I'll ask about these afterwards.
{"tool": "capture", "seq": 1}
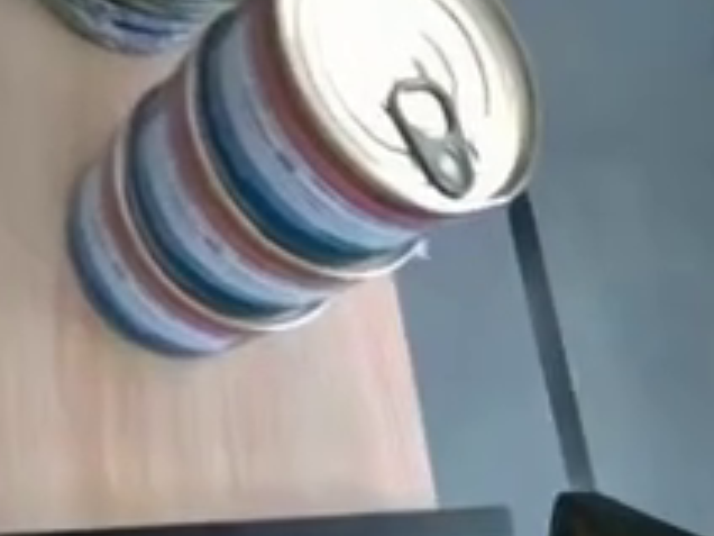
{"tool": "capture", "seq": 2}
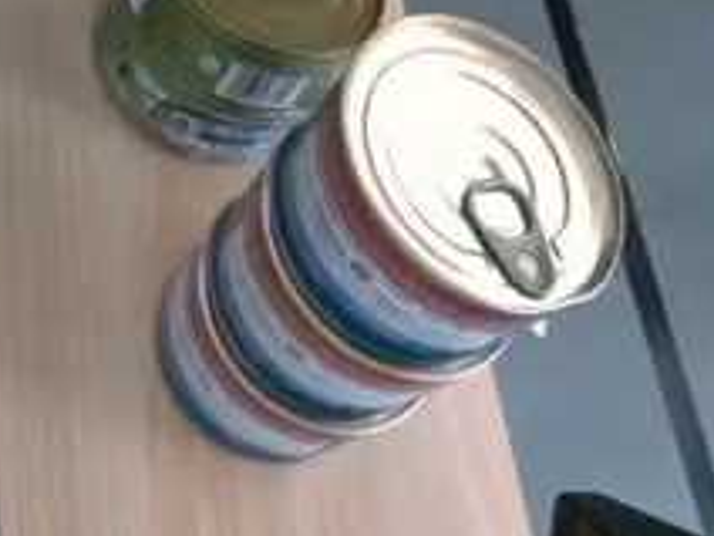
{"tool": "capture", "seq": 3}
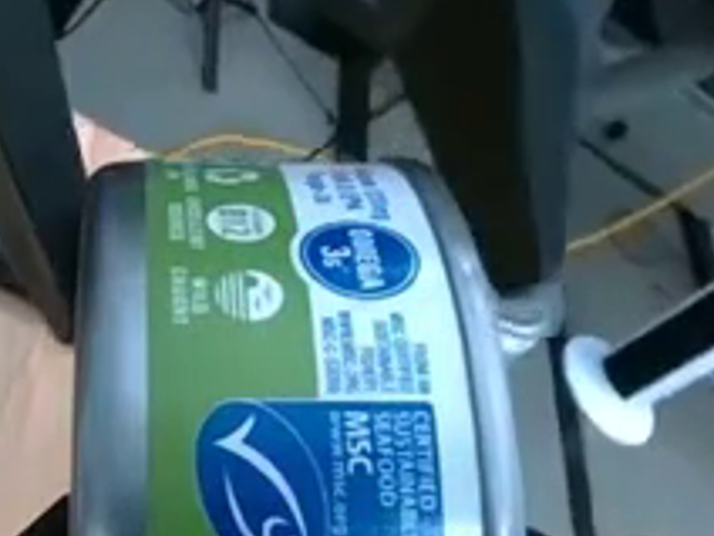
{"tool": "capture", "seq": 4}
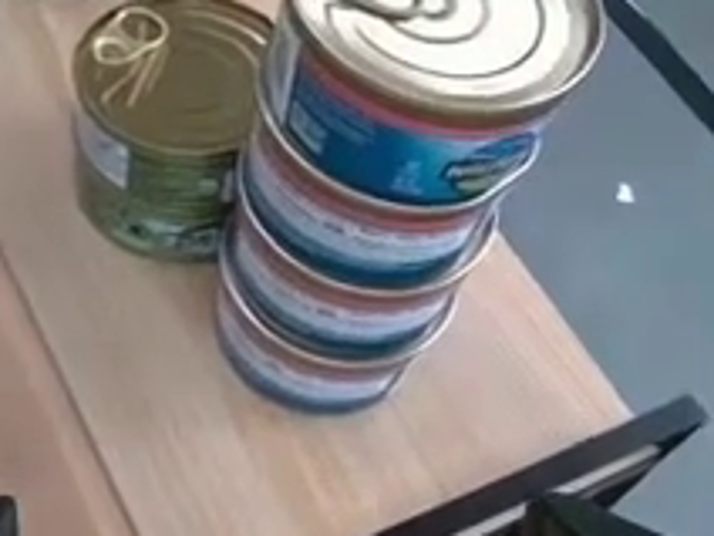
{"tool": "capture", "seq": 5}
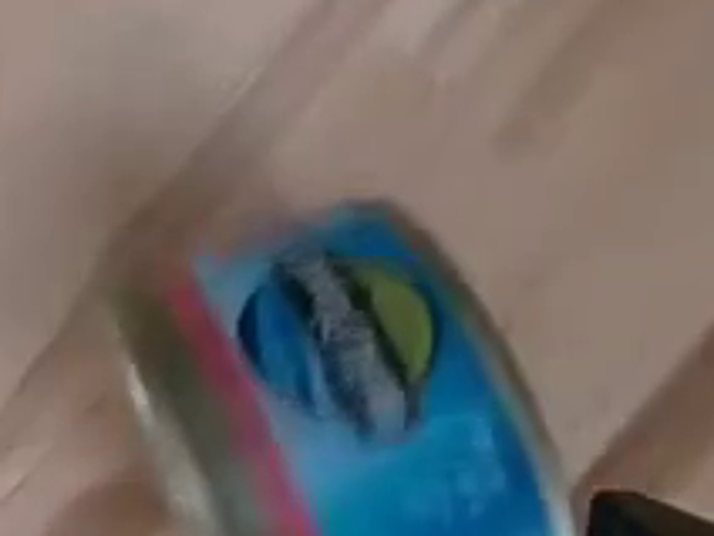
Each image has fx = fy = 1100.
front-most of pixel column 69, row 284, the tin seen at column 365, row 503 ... the tin seen at column 365, row 503
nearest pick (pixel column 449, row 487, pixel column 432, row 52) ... pixel column 449, row 487
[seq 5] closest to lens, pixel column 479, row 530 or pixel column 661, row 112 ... pixel column 479, row 530
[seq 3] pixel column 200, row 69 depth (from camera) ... 2.5 m
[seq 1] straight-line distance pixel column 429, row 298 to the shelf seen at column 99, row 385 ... 1.6 m
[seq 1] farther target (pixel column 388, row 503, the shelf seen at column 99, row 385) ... pixel column 388, row 503
